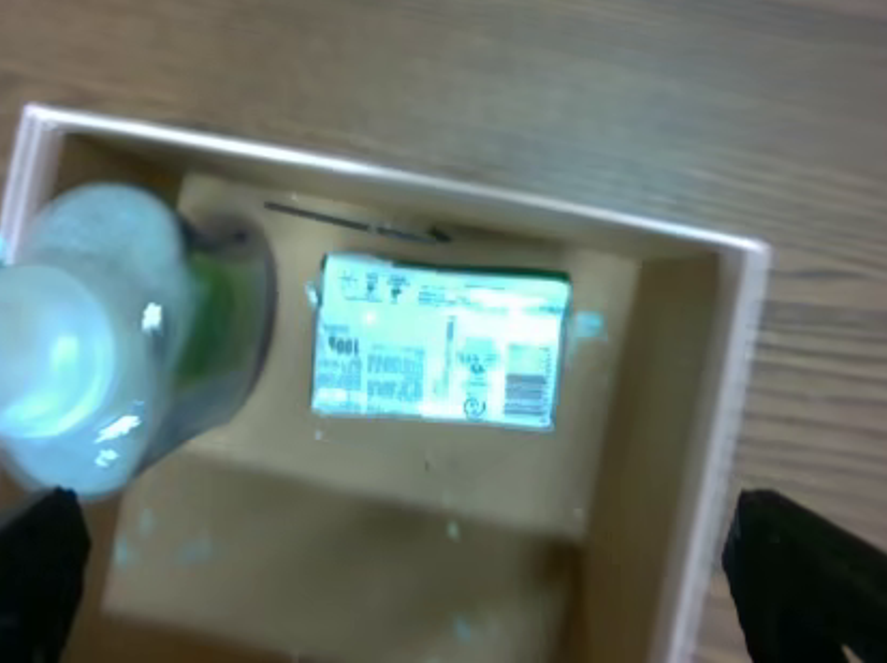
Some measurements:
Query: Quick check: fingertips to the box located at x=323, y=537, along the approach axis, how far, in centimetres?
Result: 13.5 centimeters
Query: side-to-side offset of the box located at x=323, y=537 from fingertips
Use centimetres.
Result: 2.9 centimeters to the left
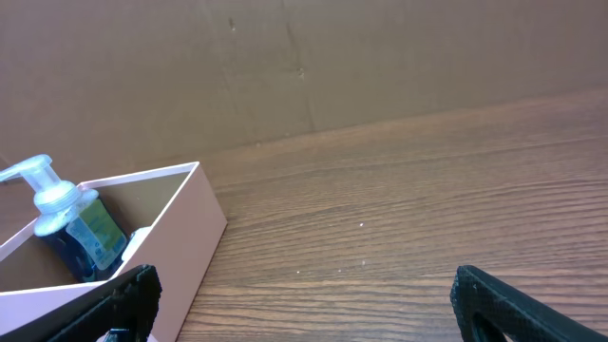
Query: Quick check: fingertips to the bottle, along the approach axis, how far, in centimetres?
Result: 22.5 centimeters
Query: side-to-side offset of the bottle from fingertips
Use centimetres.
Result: 26.5 centimeters to the left
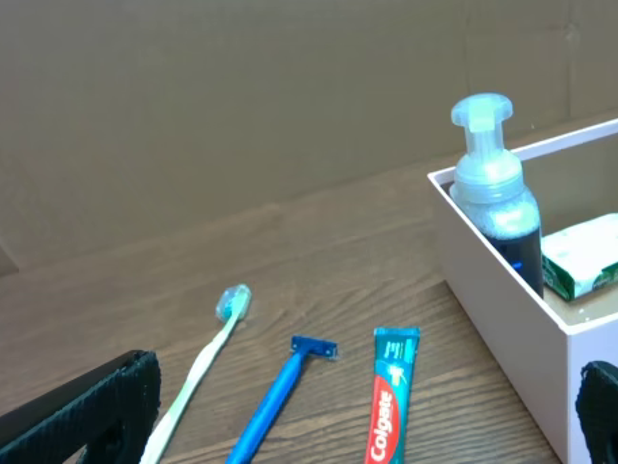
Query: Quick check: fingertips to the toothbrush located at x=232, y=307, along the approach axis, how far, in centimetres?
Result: 26.2 centimeters
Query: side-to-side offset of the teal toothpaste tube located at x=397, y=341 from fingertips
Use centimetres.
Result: 2.3 centimeters to the right
